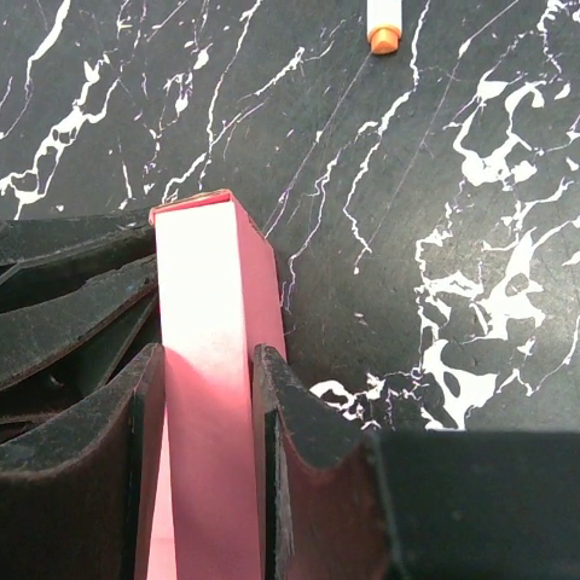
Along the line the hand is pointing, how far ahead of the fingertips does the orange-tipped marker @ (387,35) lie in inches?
4.8 in
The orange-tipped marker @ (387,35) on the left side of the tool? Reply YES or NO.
NO
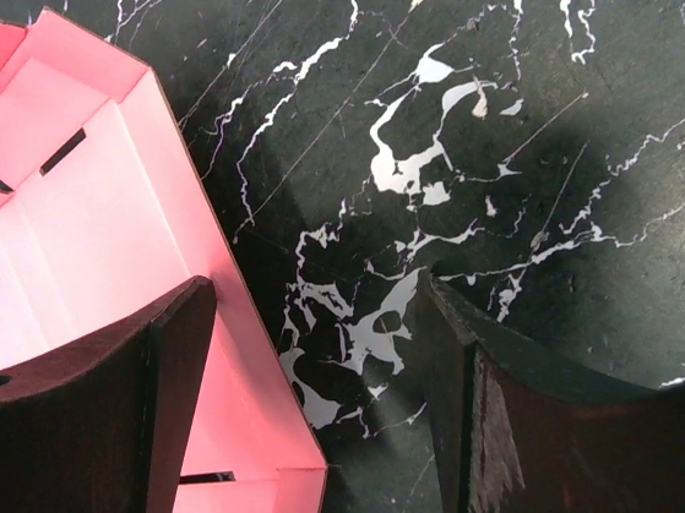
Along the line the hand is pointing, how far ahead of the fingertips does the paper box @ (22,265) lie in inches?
1.5 in
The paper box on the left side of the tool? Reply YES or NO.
YES
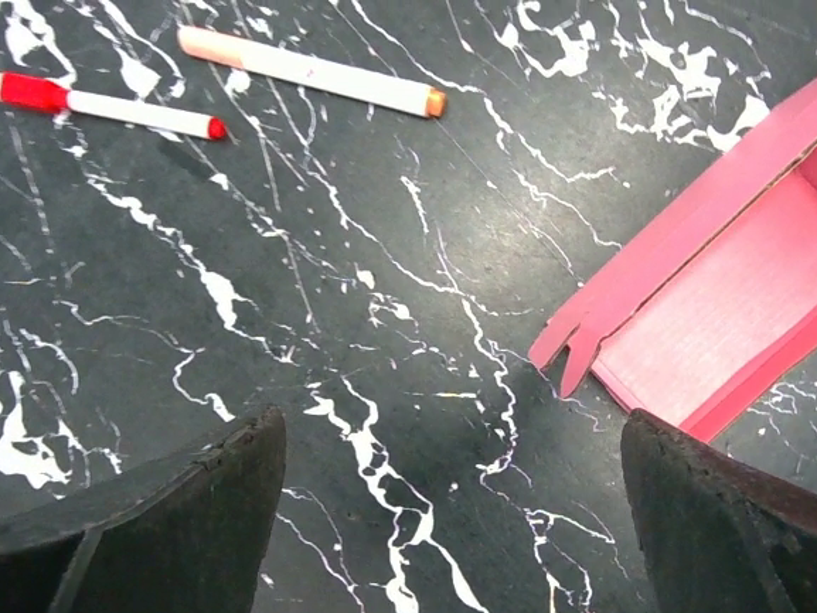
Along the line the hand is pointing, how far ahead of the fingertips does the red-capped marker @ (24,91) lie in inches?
7.2 in
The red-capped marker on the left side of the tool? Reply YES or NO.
YES
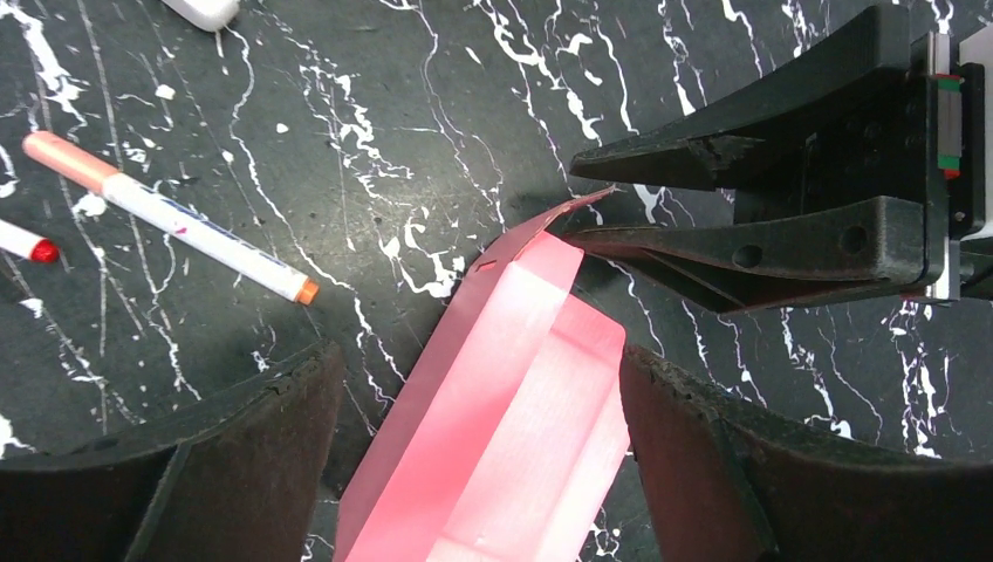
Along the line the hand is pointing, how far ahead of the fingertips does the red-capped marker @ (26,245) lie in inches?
2.1 in
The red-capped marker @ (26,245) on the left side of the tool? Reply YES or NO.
YES
